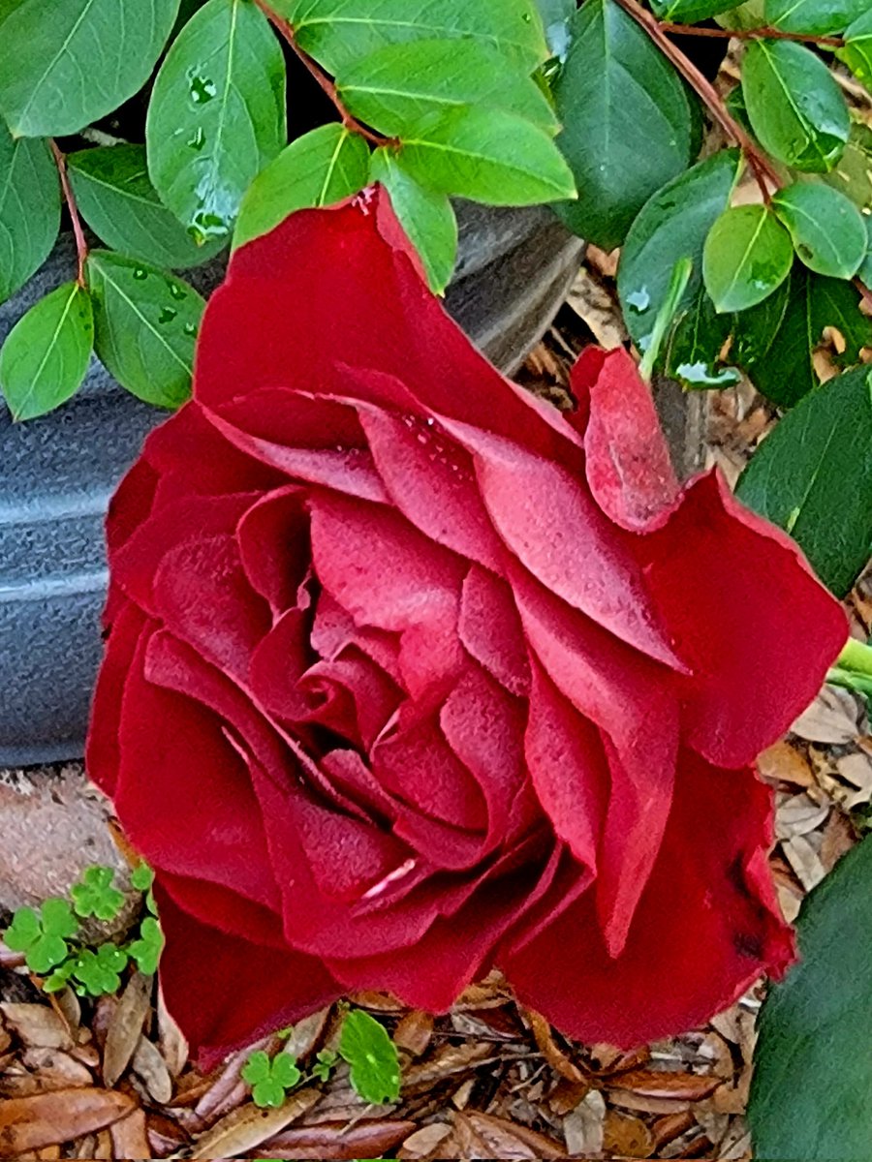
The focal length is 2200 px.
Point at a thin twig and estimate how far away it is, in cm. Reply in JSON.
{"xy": [752, 34], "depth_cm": 36.3}
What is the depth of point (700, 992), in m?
0.278
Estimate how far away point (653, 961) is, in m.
0.282
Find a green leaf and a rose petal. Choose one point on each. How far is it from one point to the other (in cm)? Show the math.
Green leaf: pixel (438, 83), depth ≈ 31.4 cm
Rose petal: pixel (669, 925), depth ≈ 28.1 cm
Difference across the image ≈ 11.9 cm
Depth difference = 31.4 − 28.1 = 3.3 cm
Distance = √(difference across the image² + depth difference²) = √(11.9² + 3.3²) = 12.3 cm
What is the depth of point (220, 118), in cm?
32.3
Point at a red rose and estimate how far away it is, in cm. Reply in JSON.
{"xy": [437, 668], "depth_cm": 26.5}
